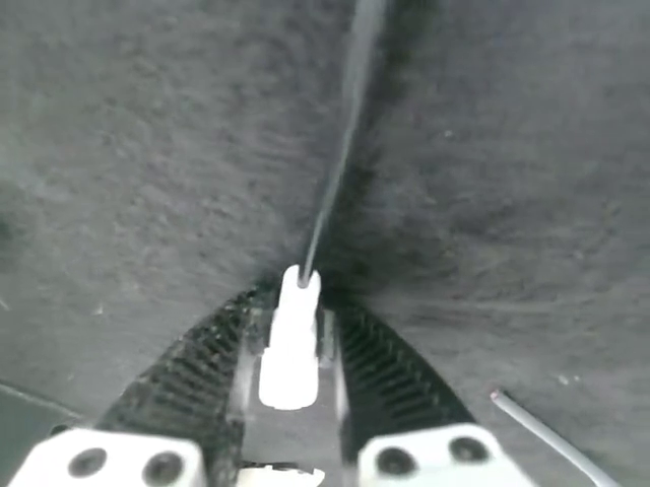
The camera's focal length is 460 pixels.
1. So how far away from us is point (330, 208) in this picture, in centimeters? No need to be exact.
9 centimeters
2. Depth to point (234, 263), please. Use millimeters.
111 millimeters
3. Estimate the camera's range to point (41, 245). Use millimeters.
116 millimeters
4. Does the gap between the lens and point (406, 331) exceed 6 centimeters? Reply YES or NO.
YES
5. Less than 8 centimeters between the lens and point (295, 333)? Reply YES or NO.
NO
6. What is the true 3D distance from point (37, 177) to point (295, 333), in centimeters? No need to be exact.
7 centimeters
